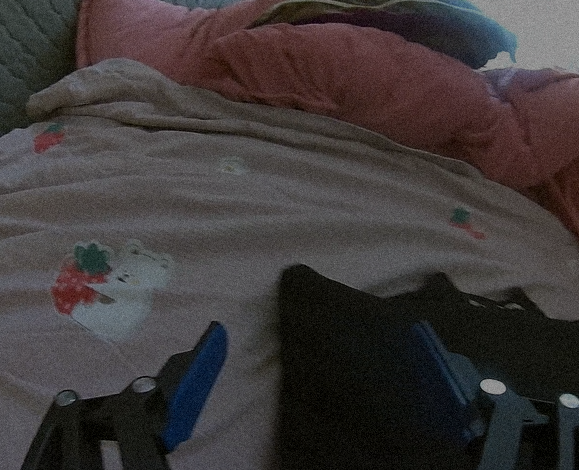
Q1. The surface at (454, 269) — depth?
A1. 27.4 cm

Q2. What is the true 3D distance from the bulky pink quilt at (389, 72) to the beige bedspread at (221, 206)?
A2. 31.9 cm

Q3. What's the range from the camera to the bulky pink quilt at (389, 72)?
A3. 37.5 cm

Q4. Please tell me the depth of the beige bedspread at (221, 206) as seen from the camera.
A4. 26.7 cm

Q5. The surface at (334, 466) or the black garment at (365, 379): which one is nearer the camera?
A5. the surface at (334, 466)

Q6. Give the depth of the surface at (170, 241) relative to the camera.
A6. 22.4 cm

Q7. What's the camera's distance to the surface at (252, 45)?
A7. 35.1 cm

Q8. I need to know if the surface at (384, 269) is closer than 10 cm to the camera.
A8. no

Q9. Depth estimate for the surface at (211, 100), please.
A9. 38.8 cm

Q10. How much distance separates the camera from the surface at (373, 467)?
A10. 11.5 cm

